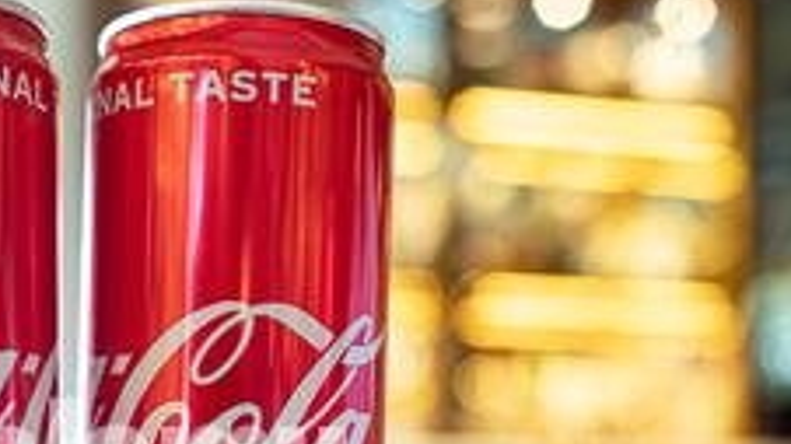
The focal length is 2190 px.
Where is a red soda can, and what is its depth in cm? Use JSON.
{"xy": [232, 421], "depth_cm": 40.4}
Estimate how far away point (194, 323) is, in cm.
40.5
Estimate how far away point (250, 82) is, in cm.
40.3
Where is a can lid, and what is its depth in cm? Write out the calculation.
Location: (239, 8)
Endpoints: (103, 29), (369, 22)
Size in pixels = sqrt((369 - 103)^2 + (29 - 22)^2) = 266 px
True size: about 4.8 cm
Depth = focal length * true size / size in pixels = 2190 * 4.8 / 266 = 39.5 cm
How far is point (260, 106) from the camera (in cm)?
40.3
